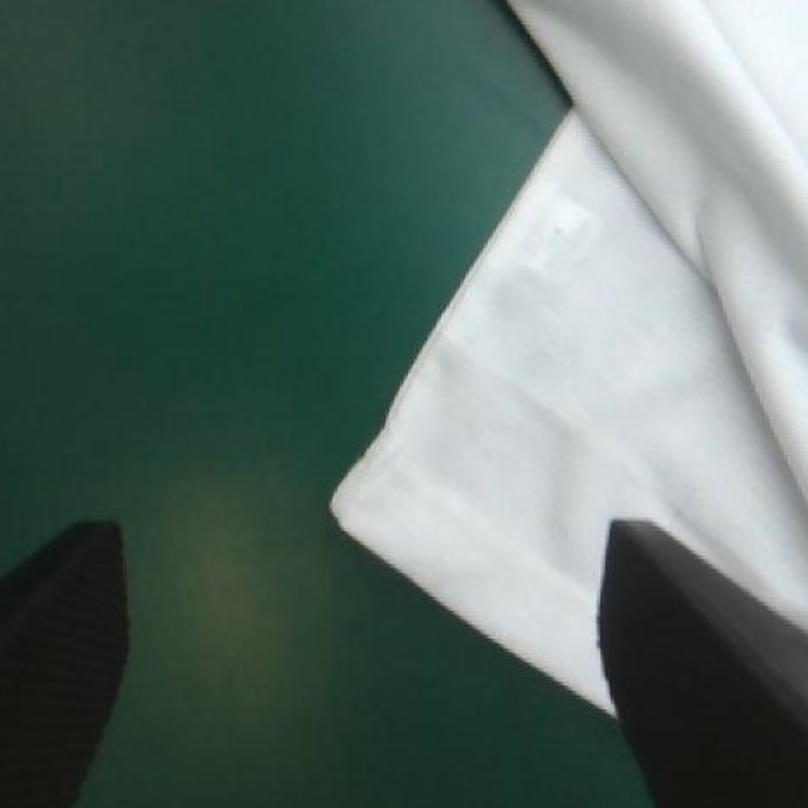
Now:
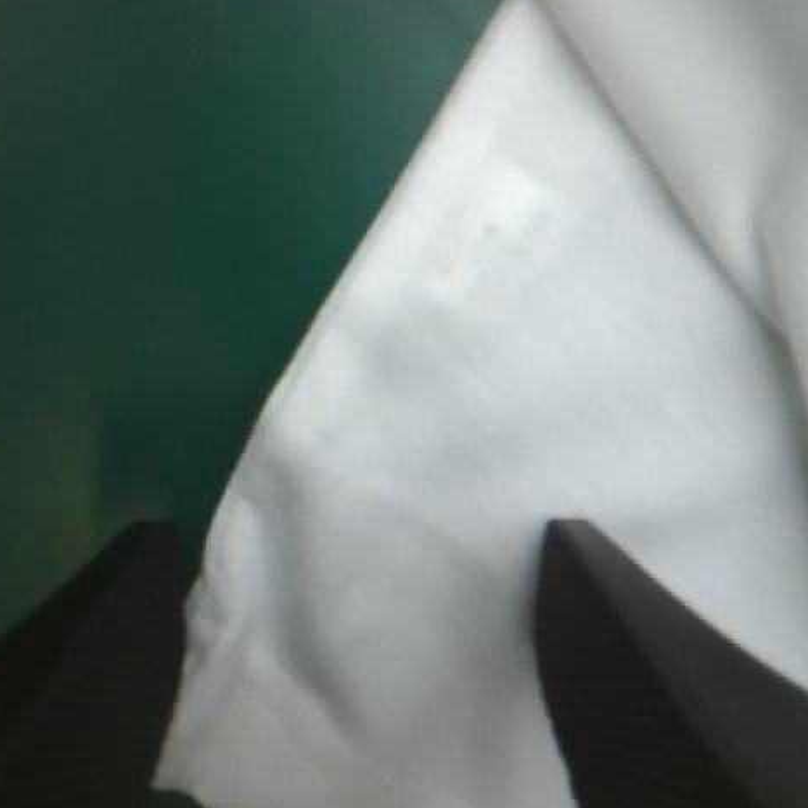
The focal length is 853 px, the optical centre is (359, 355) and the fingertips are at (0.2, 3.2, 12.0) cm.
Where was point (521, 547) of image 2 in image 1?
[578, 408]
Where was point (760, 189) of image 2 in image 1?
[697, 209]
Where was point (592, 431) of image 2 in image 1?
[616, 342]
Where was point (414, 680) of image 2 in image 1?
[513, 480]
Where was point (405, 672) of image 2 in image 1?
[508, 474]
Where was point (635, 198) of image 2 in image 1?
[634, 215]
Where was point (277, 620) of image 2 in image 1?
[432, 443]
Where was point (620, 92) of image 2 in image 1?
[624, 161]
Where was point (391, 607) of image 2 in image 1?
[502, 437]
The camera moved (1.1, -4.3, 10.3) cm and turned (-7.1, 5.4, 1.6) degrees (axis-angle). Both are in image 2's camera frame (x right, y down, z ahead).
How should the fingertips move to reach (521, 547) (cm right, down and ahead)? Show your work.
Same point in image 1: (578, 408)
Lens distortion: small
Corrected for the turn = (578, 408) rotated by (7.1, -5.4, -1.6) degrees = (494, 297)
Shift in y = 297 - 547 = -250 px
Pixels from centre = 297 - 355 = -58 px
Depth = (focal length * move down - pixels from centre * move ahead) / shift = (853 * (-4.3) - (-58) * 10.3) / (-250) = (-3667.9 - (-597.4)) / (-250) = -3070.5 / (-250) = 12.3 cm
Right of the camera = (x - centre x) * depth / focal length = (521 - 359) * 12.3 / 853 = 2.3 cm
Down from the camera = (y - centre y) * depth / focal length = (547 - 355) * 12.3 / 853 = 2.8 cm
Offset = (right, down, depth) - fingertips = (2.3, 2.8, 12.3) - (0.2, 3.2, 12.0) = (2.1, -0.4, 0.3) cm
Between the fingers? maybe
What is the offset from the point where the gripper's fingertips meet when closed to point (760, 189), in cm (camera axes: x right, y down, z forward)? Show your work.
Same point in image 1: (697, 209)
Lens distortion: small
Corrected for the turn = (697, 209) rotated by (7.1, -5.4, -1.6) degrees = (610, 95)
Shift in x = 610 - 760 = -150 px
Pixels from centre = 610 - 359 = 251 px
Depth = (focal length * move right - pixels from centre * move ahead) / shift = (853 * 1.1 - 251 * 10.3) / (-150) = (938.3 - 2585.3) / (-150) = -1647 / (-150) = 11.0 cm
Right of the camera = (x - centre x) * depth / focal length = (760 - 359) * 11.0 / 853 = 5.2 cm
Down from the camera = (y - centre y) * depth / focal length = (189 - 355) * 11.0 / 853 = -2.1 cm
Offset = (right, down, depth) - fingertips = (5.2, -2.1, 11.0) - (0.2, 3.2, 12.0) = (5.0, -5.3, -1.0) cm
Between the fingers? no
